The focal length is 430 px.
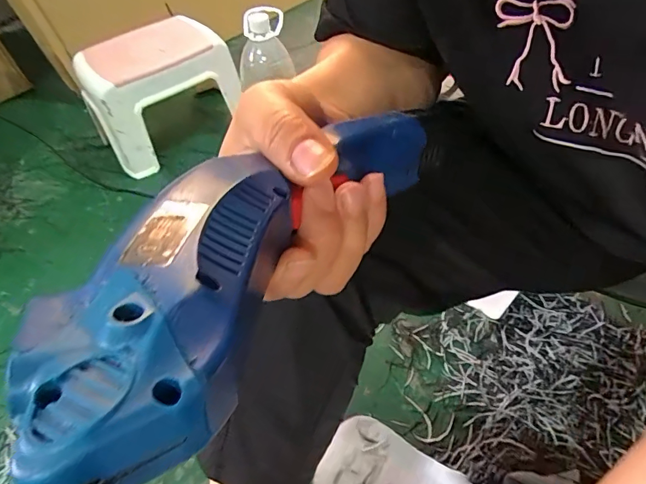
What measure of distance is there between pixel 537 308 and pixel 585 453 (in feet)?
0.71

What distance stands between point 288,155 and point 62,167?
0.98 m

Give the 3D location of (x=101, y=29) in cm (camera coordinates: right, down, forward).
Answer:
(-56.1, -53.9, 109.6)

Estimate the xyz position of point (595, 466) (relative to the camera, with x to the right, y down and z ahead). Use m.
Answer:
(0.308, 0.254, 0.483)

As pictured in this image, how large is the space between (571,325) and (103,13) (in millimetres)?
1258

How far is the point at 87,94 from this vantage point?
85.9cm

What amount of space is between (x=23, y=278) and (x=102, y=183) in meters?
0.23

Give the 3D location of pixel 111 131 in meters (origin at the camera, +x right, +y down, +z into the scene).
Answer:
(-0.423, -0.221, 0.866)

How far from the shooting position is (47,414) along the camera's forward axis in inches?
3.15

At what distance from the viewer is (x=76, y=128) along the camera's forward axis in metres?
1.07

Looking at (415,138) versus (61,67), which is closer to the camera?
(415,138)

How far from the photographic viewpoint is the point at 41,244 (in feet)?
2.84

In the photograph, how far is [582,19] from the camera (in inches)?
7.97

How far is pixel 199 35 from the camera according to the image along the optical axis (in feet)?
2.92

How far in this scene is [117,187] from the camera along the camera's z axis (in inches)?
35.84

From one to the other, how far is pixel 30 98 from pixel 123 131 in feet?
1.78

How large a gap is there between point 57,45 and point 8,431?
88.4cm

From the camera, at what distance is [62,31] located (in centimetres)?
106.1

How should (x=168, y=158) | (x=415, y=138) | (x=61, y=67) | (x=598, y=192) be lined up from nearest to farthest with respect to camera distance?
(x=415, y=138) → (x=598, y=192) → (x=168, y=158) → (x=61, y=67)

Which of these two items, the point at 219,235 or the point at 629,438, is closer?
the point at 219,235

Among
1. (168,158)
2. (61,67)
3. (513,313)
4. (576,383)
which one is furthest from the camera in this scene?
(61,67)

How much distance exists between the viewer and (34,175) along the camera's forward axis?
0.93 meters

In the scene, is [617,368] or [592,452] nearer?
[592,452]
